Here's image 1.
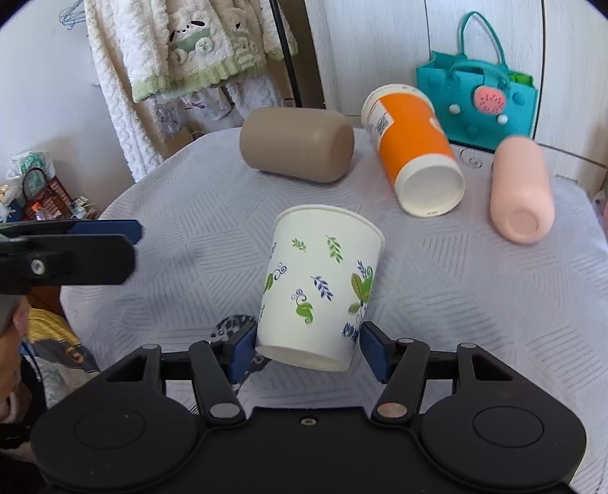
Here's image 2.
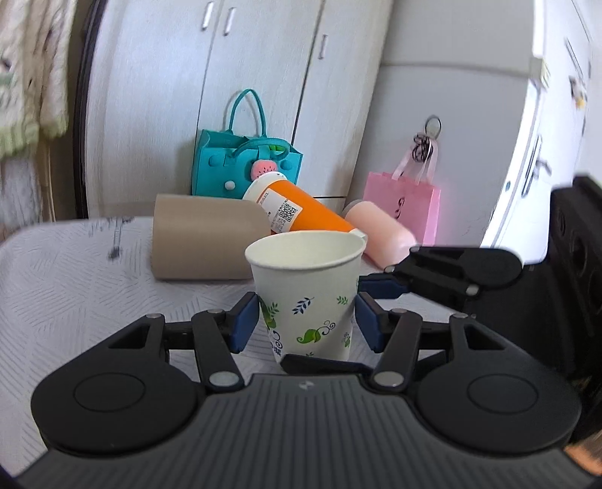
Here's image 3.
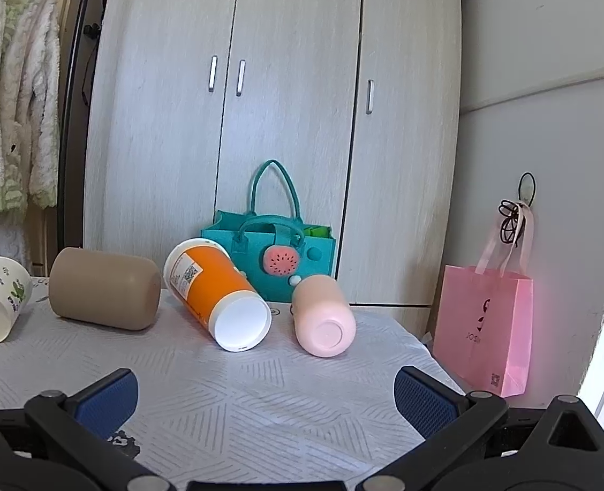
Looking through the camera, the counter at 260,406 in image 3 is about 28 cm away.
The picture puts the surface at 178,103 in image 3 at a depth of 94 cm.
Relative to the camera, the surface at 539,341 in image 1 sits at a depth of 14 cm.
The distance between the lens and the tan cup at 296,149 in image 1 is 25 cm.
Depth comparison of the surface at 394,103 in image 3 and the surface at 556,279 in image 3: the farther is the surface at 394,103 in image 3.
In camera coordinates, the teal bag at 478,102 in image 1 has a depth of 46 cm.
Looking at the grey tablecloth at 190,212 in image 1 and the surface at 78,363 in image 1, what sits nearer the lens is the grey tablecloth at 190,212 in image 1.
